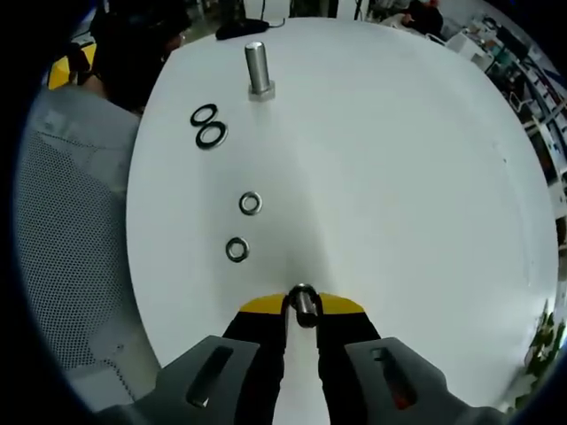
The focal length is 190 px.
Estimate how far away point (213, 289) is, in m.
0.133
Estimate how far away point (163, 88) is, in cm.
20.3
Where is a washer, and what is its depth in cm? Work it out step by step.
Pixel: (251, 195)
Edge pixels: (250, 191), (250, 215)
Span in pixels = 215 - 191 = 24 px
True span ≈ 2.0 cm
Distance = focal length · true span / span in pixels = 190 · 2.0 / 24 = 15.8 cm
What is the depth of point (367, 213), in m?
0.148
